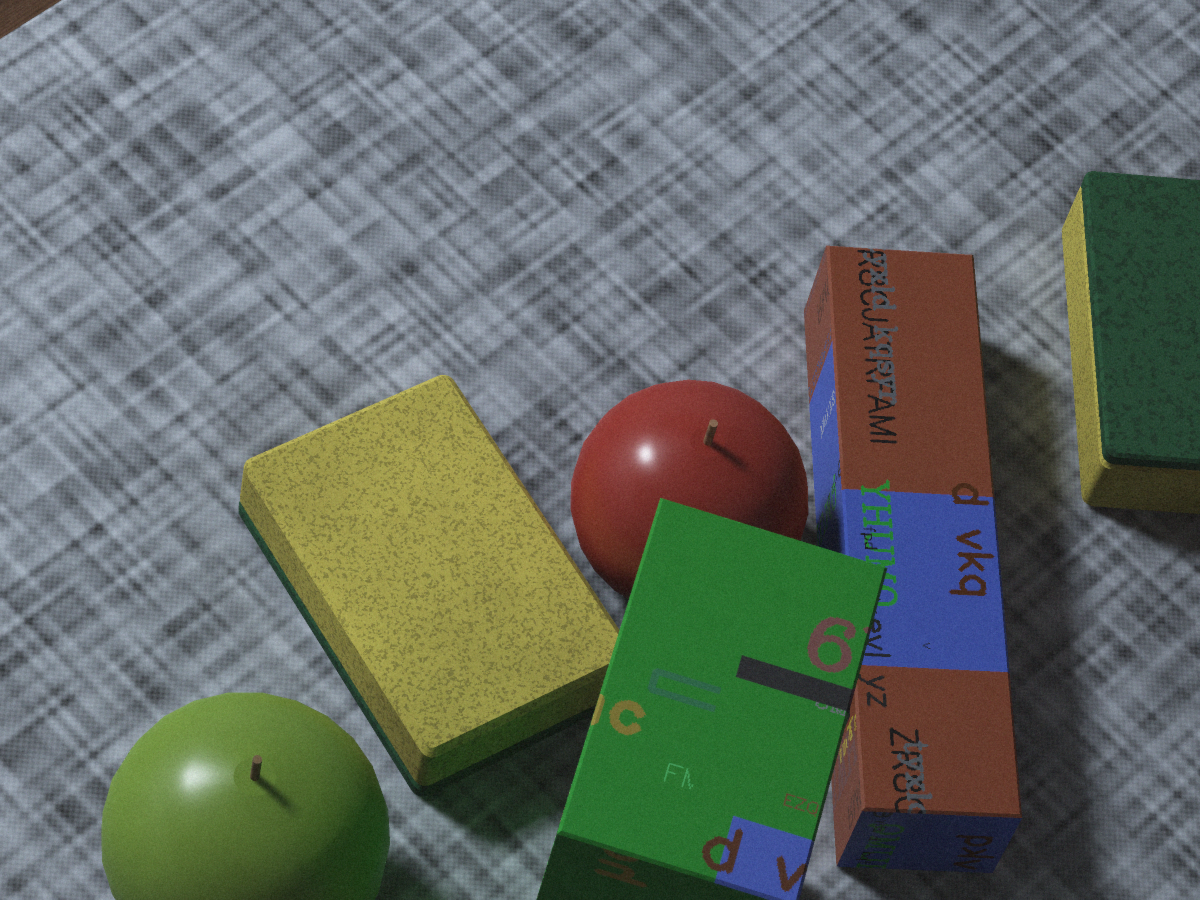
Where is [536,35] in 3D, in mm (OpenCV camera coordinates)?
(-20, -133, 1251)

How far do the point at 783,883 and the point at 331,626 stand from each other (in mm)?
230

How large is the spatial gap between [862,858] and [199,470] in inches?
8.89

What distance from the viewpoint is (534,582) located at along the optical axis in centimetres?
111.4

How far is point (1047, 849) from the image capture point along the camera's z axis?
112.5cm

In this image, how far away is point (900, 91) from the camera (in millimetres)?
1260

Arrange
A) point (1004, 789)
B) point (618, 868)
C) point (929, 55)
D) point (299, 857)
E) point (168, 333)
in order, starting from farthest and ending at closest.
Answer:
point (929, 55) → point (168, 333) → point (1004, 789) → point (299, 857) → point (618, 868)

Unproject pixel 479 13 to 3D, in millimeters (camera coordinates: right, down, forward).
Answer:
(-39, -140, 1252)

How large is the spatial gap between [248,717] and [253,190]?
22.8cm

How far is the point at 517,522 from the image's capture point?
1.12m

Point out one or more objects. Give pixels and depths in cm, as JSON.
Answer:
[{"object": "box", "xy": [935, 548], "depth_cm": 112.7}]

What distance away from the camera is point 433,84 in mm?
1235

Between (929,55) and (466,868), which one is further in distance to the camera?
(929,55)

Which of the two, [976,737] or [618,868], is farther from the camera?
[976,737]

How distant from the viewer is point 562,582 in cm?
111.5

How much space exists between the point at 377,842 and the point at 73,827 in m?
0.10

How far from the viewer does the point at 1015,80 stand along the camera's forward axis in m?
1.27

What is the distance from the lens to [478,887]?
3.585 ft
